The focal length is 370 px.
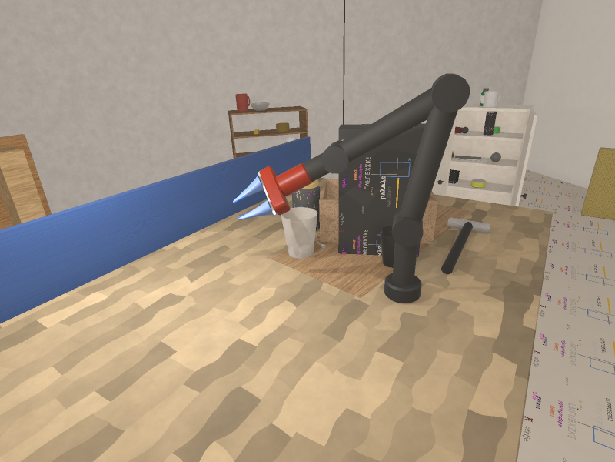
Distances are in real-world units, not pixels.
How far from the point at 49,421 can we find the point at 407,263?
2.057ft

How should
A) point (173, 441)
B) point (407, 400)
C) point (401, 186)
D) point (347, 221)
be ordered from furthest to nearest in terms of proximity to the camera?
point (347, 221), point (401, 186), point (407, 400), point (173, 441)

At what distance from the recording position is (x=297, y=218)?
96.4cm

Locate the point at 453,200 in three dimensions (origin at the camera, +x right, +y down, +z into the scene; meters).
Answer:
(0.505, -0.105, 1.279)

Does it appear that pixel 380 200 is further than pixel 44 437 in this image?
Yes

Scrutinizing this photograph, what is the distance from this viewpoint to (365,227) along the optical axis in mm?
909

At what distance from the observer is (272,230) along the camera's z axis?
3.601ft

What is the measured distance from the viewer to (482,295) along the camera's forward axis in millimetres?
764

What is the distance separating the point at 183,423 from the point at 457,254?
67.8 cm

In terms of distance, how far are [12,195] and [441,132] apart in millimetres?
1715

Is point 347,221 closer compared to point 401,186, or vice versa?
point 401,186

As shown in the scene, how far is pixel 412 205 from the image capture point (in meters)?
0.673

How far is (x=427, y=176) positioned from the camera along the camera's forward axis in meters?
0.646

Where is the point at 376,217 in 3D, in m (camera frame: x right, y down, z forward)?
(0.166, -0.032, 0.894)

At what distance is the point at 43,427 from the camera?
512 mm

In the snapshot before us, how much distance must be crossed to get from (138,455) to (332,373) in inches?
11.18

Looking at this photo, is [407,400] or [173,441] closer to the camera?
[173,441]

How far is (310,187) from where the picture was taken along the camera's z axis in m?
1.017

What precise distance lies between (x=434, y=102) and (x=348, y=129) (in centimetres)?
25.9

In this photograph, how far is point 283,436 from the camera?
48.9 cm

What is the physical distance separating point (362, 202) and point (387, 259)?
14.7 cm

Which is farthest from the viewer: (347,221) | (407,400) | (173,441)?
(347,221)

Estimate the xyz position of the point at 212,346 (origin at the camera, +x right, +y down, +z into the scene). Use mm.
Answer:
(-166, 203, 649)
